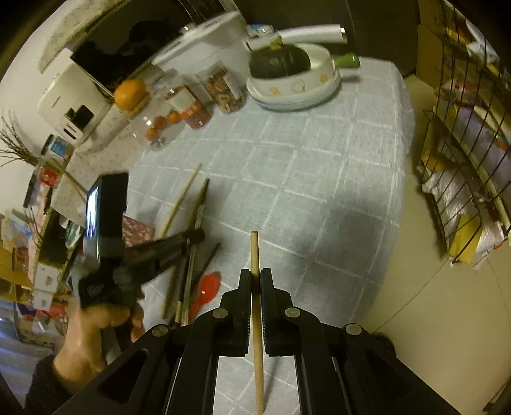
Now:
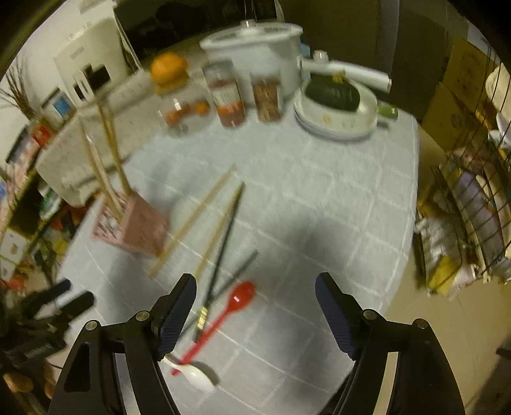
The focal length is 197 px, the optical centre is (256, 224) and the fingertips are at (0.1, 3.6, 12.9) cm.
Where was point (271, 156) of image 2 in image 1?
[232, 145]
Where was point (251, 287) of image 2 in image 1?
[216, 279]
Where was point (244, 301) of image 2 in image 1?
[210, 293]
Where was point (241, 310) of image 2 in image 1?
[210, 302]
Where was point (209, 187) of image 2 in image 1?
[180, 190]
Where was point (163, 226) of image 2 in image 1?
[149, 234]
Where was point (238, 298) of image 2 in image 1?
[204, 290]
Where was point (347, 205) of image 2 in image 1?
[311, 175]
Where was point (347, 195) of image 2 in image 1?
[311, 164]
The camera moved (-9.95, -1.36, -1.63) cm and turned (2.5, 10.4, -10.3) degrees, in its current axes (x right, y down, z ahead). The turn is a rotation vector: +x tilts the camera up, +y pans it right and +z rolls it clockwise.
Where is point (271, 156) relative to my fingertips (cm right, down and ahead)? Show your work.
In image 1: (232, 145)
Lens distortion: small
Corrected for the turn = (232, 145) rotated by (-2.5, -10.4, 10.3) degrees = (210, 146)
Parallax in x = 210 - 271 = -61 px
Pixels from centre = 210 - 256 = -46 px
Depth = (focal length · move right - pixels from centre · move ahead) / parallax = (197 · (-9.95) - (-46) · (-1.63)) / (-61) = (-1960.15 - 74.98) / (-61) = -2035.13 / (-61) = 33.4 cm
Right of the camera ≈ 2.6 cm
Down from the camera ≈ -12.0 cm
From the fingertips = (right, down, depth) - fingertips = (2.6, -12.0, 33.4) - (0.1, 3.6, 12.9) = (2.5, -15.6, 20.5) cm
Would the fingertips close on that exact spot? no
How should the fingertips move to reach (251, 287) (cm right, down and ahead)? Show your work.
In image 1: (216, 279)
Lens distortion: small
Corrected for the turn = (216, 279) rotated by (-2.5, -10.4, 10.3) degrees = (165, 280)
Parallax in x = 165 - 251 = -86 px
Pixels from centre = 165 - 256 = -91 px
Depth = (focal length · move right - pixels from centre · move ahead) / parallax = (197 · (-9.95) - (-91) · (-1.63)) / (-86) = (-1960.15 - 148.33) / (-86) = -2108.48 / (-86) = 24.5 cm
Right of the camera ≈ -0.7 cm
Down from the camera ≈ 8.2 cm
From the fingertips = (right, down, depth) - fingertips = (-0.7, 8.2, 24.5) - (0.1, 3.6, 12.9) = (-0.8, 4.6, 11.6) cm
Would the fingertips close on that exact spot? no
